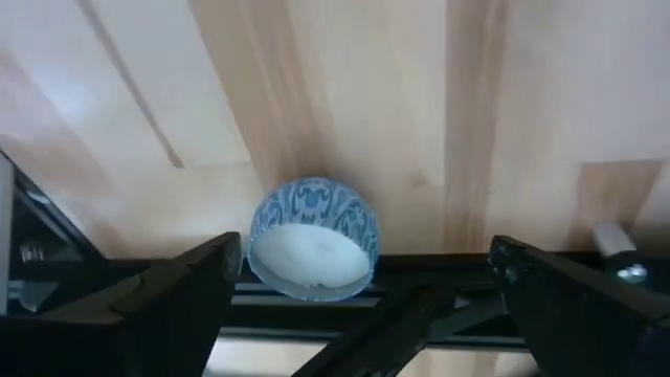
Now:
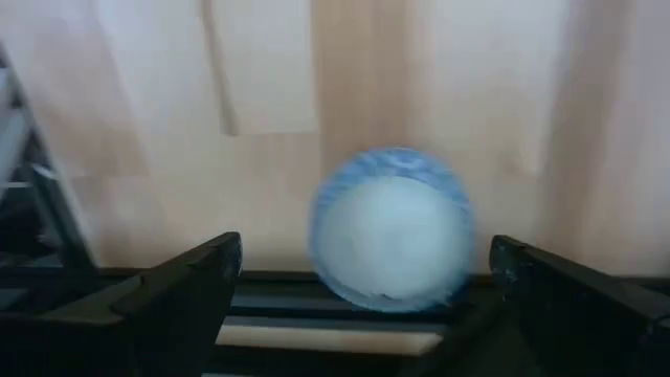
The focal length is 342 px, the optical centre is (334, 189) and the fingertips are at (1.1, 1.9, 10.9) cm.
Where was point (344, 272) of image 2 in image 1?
[282, 269]
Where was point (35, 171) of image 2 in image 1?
[33, 199]
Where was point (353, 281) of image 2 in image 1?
[290, 275]
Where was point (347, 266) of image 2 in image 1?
[284, 265]
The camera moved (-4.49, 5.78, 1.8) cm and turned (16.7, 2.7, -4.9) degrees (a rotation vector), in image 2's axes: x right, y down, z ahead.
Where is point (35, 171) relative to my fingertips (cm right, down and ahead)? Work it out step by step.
In image 1: (33, 199)
Lens distortion: small
Corrected for the turn = (33, 199) rotated by (-16.7, -2.7, 4.9) degrees = (-15, 276)
Parallax in y = 276 - 171 = 105 px
Pixels from centre = 276 - 189 = 87 px
Depth = (focal length × move down - pixels from centre × move ahead) / parallax = (342 × 5.78 - 87 × 1.8) / 105 = (1976.76 - 156.6) / 105 = 1820.16 / 105 = 17.3 cm
Right of the camera ≈ -15.4 cm
Down from the camera ≈ -0.9 cm
Offset = (right, down, depth) - fingertips = (-15.4, -0.9, 17.3) - (1.1, 1.9, 10.9) = (-16.5, -2.8, 6.4) cm
If I closed now, would that point be between the fingertips? no
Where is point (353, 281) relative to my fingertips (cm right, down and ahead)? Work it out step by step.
In image 1: (290, 275)
Lens distortion: small
Corrected for the turn = (290, 275) rotated by (-16.7, -2.7, 4.9) degrees = (254, 388)
Parallax in y = 388 - 281 = 107 px
Pixels from centre = 388 - 189 = 199 px
Depth = (focal length × move down - pixels from centre × move ahead) / parallax = (342 × 5.78 - 199 × 1.8) / 107 = (1976.76 - 358.2) / 107 = 1618.56 / 107 = 15.1 cm
Right of the camera = (x - centre x) × depth / focal length = (353 - 334) × 15.1 / 342 = 0.8 cm
Down from the camera = (y - centre y) × depth / focal length = (281 - 189) × 15.1 / 342 = 4.1 cm
Offset = (right, down, depth) - fingertips = (0.8, 4.1, 15.1) - (1.1, 1.9, 10.9) = (-0.3, 2.2, 4.2) cm
If I closed now, would that point be between the fingertips? no
